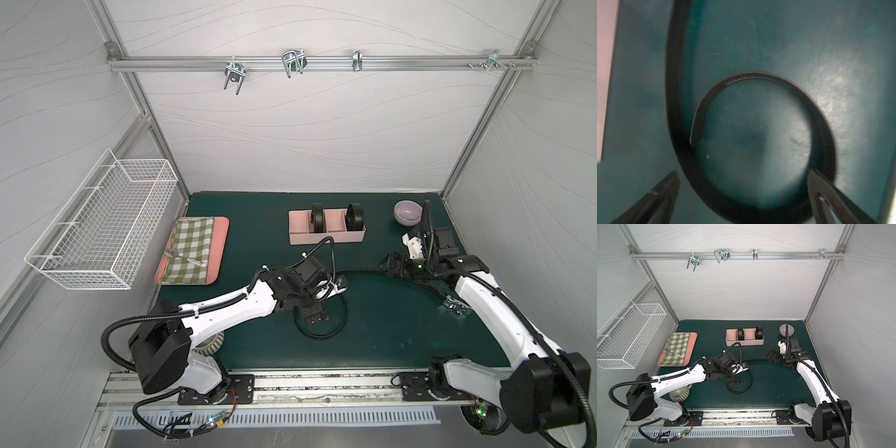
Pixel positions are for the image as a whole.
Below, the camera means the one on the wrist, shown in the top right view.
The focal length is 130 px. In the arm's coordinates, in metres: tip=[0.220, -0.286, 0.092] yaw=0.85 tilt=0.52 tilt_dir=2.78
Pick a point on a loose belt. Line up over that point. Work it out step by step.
Loose belt: pixel (675, 87)
Going straight down, the gripper lands at: (751, 149)
Offset right in the image: about -0.112 m
Offset up in the image: about 0.084 m
Image right, in the arm's axes = (cos(yaw), sin(yaw)) = (cos(0.85), sin(0.85)) = (0.660, 0.751)
Image up, in the arm's axes = (-sin(yaw), cos(yaw)) = (-0.751, 0.660)
Move = offset right * image right + offset up * image up = -0.112 * (0.660, 0.751) + 0.084 * (-0.751, 0.660) = (-0.137, -0.029) m
New position = tip + move = (0.220, -0.286) + (-0.137, -0.029) = (0.083, -0.315) m
Length of the move = sqrt((-0.137)^2 + (-0.029)^2) = 0.140 m
Lined up already (within 0.02 m)? 0.140 >= 0.02, so no
